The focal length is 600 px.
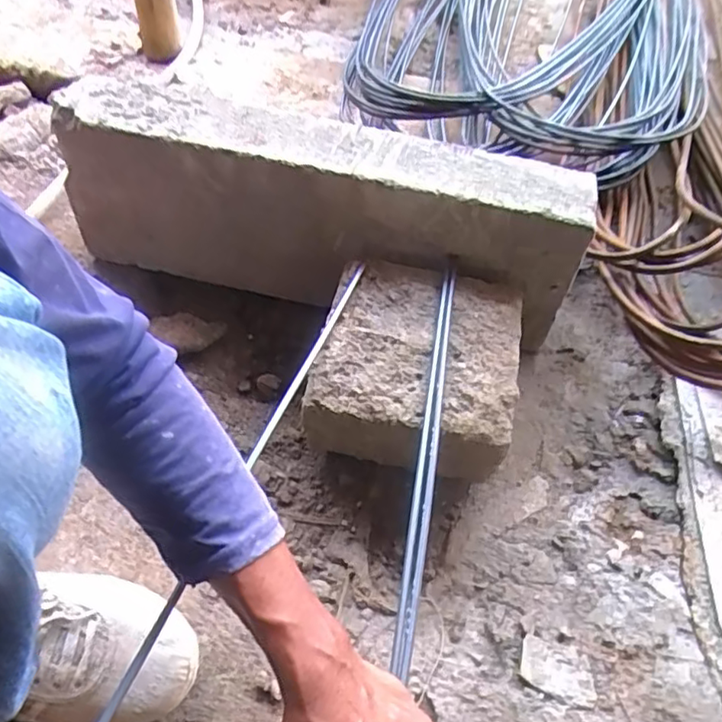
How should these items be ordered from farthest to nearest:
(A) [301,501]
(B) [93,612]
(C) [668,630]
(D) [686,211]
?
(D) [686,211] > (A) [301,501] > (C) [668,630] > (B) [93,612]

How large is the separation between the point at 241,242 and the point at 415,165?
0.23 meters

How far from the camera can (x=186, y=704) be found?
0.49 m

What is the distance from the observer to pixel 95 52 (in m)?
1.05

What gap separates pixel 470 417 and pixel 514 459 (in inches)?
5.55

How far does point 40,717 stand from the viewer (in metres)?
0.43

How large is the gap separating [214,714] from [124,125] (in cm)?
57.5

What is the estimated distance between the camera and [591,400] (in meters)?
0.72

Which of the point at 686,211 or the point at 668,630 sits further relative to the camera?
the point at 686,211

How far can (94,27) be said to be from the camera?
113.1cm

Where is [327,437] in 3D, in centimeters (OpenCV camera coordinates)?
(-3.4, 7.8, 61.2)

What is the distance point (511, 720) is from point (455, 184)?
0.50 m

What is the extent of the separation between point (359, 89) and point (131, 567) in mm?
772

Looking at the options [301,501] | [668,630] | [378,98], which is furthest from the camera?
[378,98]

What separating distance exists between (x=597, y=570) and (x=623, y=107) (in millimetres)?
947

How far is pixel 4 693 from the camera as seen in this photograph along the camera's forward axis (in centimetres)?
26.9

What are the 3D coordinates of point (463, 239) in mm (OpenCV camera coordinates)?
(111, -131, 645)

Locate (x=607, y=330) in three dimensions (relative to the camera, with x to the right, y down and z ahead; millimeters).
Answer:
(330, -40, 799)

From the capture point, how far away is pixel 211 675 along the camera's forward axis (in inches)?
20.11

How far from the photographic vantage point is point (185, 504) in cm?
37.4

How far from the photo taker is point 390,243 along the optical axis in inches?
25.96

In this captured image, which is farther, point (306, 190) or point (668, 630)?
point (306, 190)
